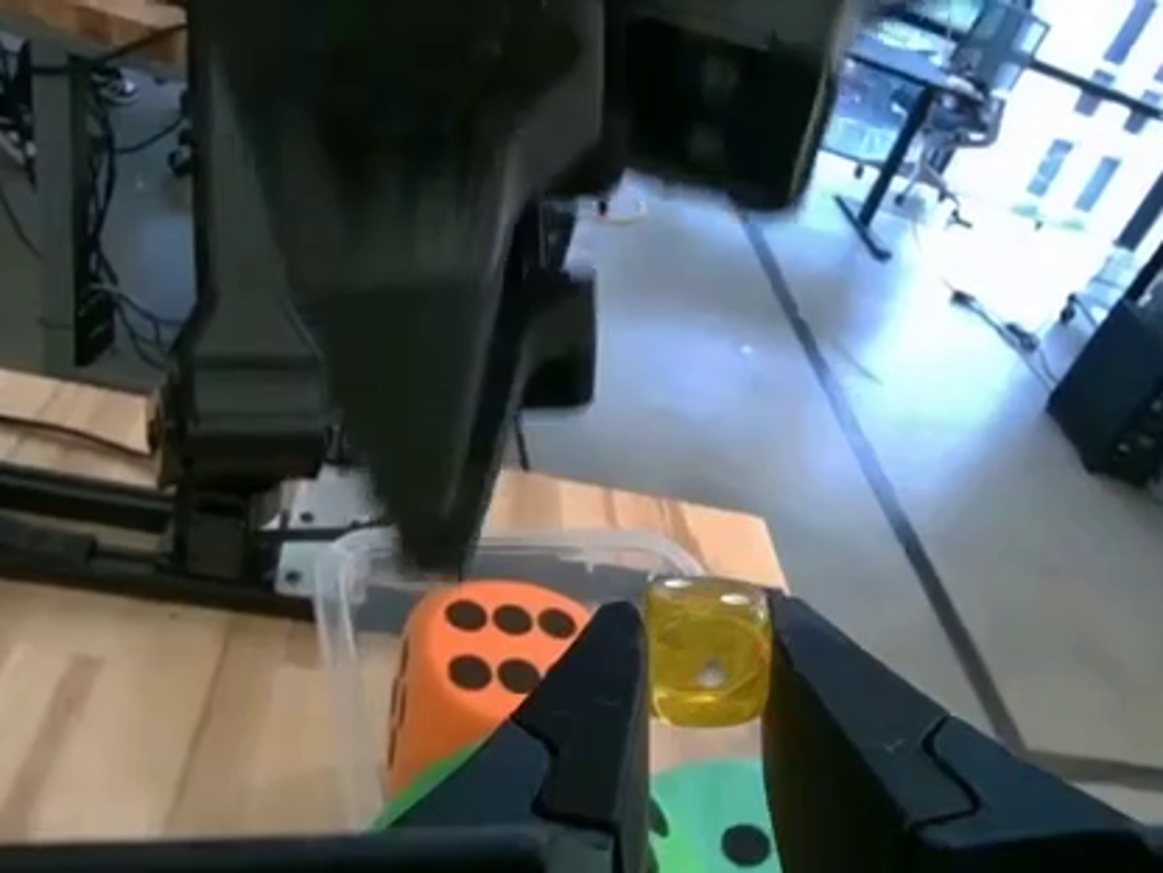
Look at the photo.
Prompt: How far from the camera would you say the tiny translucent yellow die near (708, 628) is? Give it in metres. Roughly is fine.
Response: Looks like 0.09 m.

